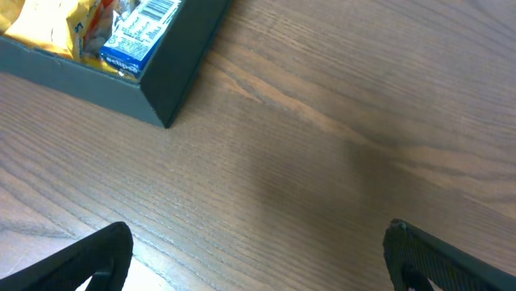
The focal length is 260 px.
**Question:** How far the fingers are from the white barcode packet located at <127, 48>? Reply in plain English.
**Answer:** The gap between the jaw tips and the white barcode packet located at <127, 48> is about 17.0 centimeters.

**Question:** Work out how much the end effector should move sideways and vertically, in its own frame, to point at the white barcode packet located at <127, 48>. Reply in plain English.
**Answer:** The sideways and vertical offset from the gripper's axis to the white barcode packet located at <127, 48> is 9.5 centimeters left and 5.6 centimeters up.

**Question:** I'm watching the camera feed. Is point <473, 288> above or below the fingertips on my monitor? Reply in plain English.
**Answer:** In the image, point <473, 288> is below the fingertips.

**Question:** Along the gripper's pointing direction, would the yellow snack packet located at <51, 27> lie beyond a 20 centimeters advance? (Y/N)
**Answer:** N

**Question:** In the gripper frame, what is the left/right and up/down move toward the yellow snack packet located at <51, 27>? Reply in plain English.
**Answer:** To center the yellow snack packet located at <51, 27> on the tool axis, the gripper moves 14.6 centimeters left and 7.0 centimeters up.

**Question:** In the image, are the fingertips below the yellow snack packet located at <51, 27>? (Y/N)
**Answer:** Y.

